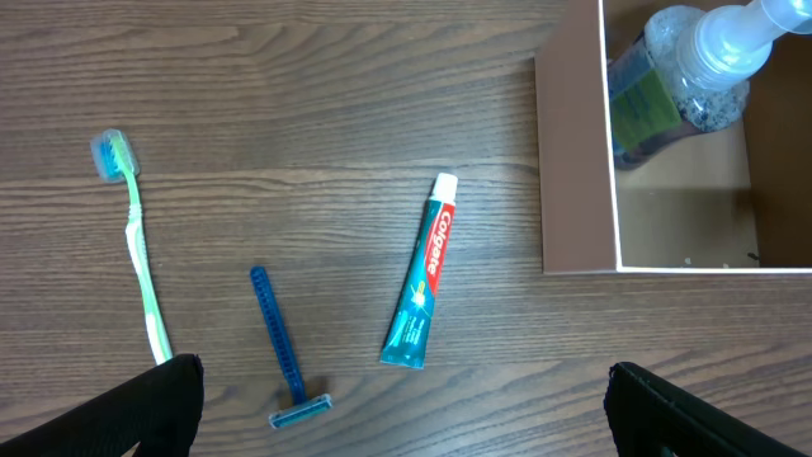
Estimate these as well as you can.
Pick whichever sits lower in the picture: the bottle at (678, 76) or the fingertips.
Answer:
The fingertips.
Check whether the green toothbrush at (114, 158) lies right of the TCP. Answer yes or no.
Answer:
No.
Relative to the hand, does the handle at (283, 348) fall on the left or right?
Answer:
Left.
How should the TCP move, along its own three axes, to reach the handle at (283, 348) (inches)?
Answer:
Left 3.5 inches; down 5.4 inches; forward 6.2 inches.
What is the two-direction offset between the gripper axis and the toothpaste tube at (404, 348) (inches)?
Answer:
Left 0.1 inches; down 5.4 inches.
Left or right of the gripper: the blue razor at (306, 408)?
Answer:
Left.
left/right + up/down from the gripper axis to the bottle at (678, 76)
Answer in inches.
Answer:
Right 6.3 inches; up 1.9 inches.
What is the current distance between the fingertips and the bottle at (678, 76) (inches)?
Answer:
9.9 inches.
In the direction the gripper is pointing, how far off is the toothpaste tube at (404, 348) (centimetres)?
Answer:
16.2 centimetres.
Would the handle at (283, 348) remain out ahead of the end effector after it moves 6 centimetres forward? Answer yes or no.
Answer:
Yes.
